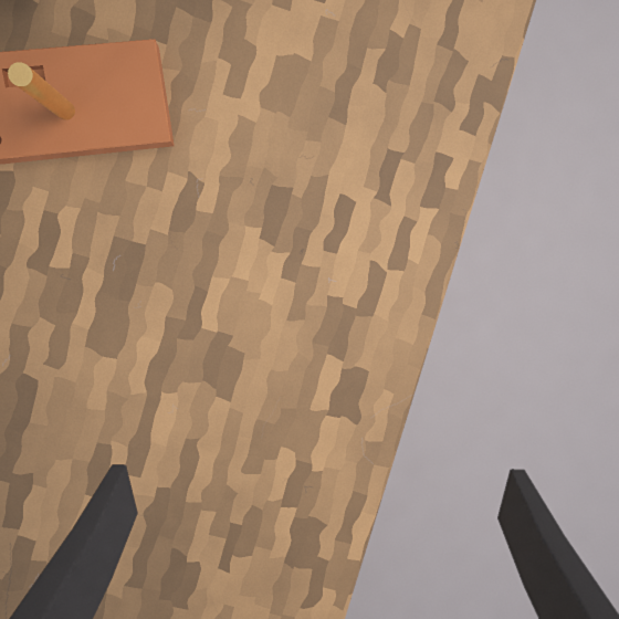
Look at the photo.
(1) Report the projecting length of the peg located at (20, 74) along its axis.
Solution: 43 mm
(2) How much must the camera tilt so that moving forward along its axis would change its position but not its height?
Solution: 82 degrees
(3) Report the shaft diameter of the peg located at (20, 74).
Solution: 8 mm
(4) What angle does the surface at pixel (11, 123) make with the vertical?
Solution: 90 degrees
